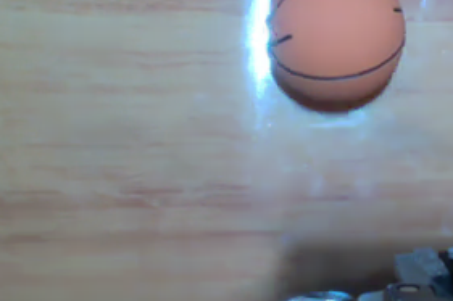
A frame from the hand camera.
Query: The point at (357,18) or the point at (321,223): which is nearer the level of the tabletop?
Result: the point at (321,223)
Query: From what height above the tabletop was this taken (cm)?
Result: 32.6 cm
